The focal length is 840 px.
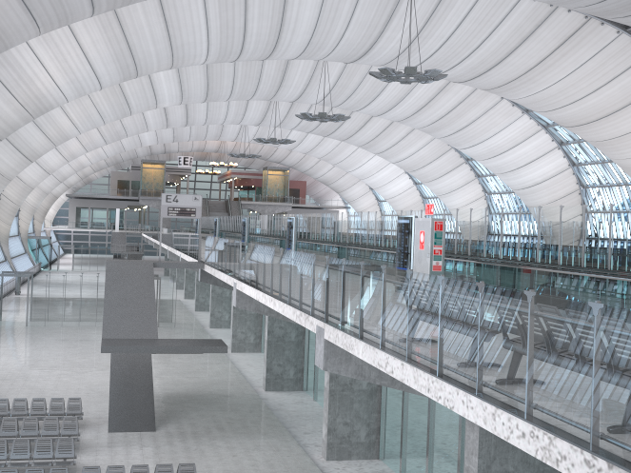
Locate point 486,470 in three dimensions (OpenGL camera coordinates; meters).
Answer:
(2.89, -3.94, -14.24)

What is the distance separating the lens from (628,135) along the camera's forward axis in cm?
5331

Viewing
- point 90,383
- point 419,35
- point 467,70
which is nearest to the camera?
point 90,383

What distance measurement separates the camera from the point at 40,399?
2633 cm

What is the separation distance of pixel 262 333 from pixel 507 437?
1450 inches

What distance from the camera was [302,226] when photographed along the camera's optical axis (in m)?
44.2

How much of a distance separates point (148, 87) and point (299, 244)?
29.4 metres

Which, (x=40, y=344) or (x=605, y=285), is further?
(x=40, y=344)

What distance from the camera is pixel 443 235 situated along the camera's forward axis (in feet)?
61.0

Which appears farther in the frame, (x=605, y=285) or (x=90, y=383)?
(x=90, y=383)

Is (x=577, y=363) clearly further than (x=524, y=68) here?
No

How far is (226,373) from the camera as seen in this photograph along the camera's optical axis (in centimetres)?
3680

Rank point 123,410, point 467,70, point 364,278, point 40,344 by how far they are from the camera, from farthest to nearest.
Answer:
point 467,70, point 40,344, point 123,410, point 364,278

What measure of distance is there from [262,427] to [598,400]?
22229 mm

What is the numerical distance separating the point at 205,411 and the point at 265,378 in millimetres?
4887

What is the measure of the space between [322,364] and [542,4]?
36606 mm

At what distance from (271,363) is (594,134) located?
3166 cm

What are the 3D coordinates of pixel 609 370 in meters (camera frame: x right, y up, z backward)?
(2.01, -0.92, -5.75)

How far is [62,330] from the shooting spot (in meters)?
48.8

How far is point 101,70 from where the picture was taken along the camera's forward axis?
148 feet

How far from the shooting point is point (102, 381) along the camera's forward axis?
3407 cm

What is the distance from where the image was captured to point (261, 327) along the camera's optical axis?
43752mm

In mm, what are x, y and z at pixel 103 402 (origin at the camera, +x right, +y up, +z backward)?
(-7528, -5873, -30199)
